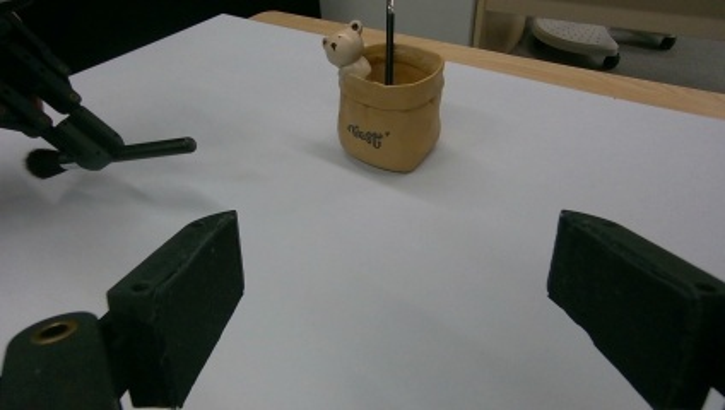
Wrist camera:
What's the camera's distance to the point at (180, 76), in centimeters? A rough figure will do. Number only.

47

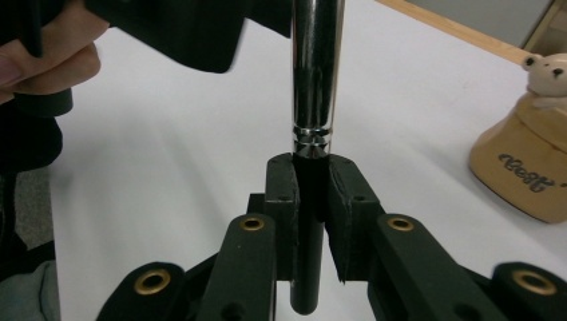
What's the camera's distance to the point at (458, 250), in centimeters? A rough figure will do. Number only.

19

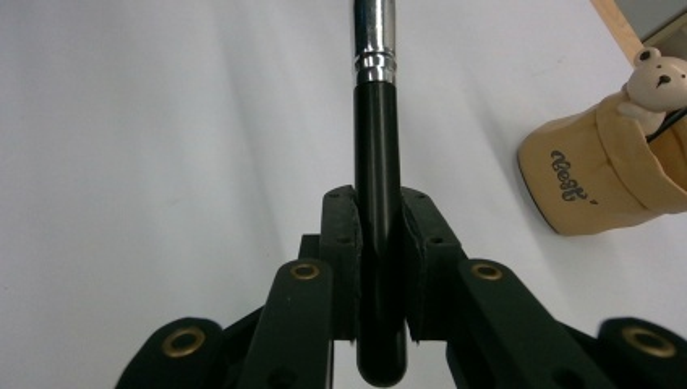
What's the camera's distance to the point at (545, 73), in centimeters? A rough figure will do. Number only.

30

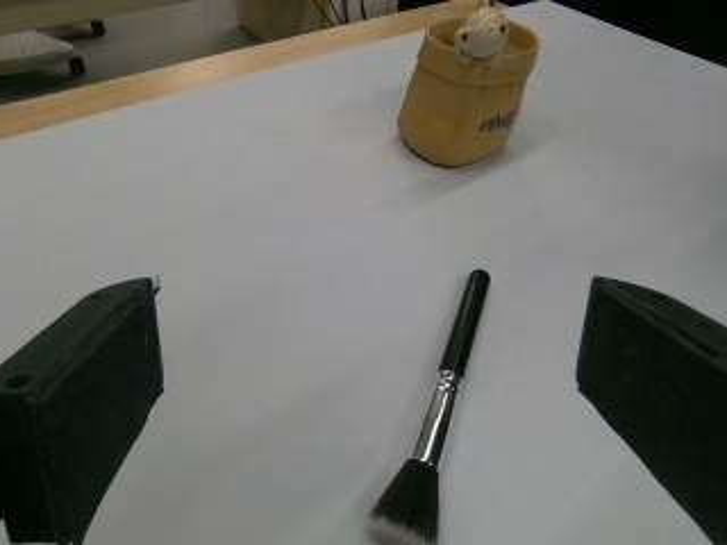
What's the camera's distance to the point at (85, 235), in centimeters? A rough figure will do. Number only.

27

